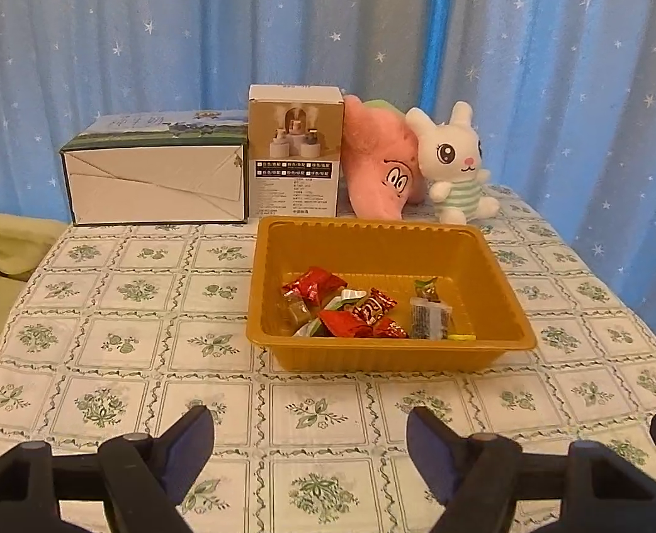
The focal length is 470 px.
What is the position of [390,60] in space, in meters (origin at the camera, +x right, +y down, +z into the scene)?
(0.113, -0.373, 0.790)

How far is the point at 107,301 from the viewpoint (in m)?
0.513

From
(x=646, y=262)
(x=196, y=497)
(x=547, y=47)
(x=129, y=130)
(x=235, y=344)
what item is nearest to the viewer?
(x=196, y=497)

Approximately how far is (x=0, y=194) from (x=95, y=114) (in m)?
0.458

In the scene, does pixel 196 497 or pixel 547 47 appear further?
pixel 547 47

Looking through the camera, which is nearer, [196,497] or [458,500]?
[458,500]

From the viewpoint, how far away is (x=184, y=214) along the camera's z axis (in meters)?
0.670

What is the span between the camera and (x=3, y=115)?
1.007m

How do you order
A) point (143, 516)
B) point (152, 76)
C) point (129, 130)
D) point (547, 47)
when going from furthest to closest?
point (152, 76) → point (547, 47) → point (129, 130) → point (143, 516)

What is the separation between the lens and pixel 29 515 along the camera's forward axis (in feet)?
0.185

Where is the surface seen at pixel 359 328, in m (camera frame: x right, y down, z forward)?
(0.030, 0.061, 0.457)

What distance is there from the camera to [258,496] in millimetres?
334

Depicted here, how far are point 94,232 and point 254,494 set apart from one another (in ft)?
1.574

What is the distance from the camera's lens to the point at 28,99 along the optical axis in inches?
38.66

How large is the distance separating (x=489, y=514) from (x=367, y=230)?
0.507 meters

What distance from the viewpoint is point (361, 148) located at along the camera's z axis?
69.4 centimetres

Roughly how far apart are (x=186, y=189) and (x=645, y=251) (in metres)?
1.044

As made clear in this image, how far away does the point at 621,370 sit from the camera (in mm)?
478

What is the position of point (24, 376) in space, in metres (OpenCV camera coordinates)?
(-0.311, 0.108, 0.401)

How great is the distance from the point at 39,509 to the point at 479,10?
2.963ft

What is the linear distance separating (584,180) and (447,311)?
0.655 meters

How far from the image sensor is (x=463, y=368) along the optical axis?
1.497ft
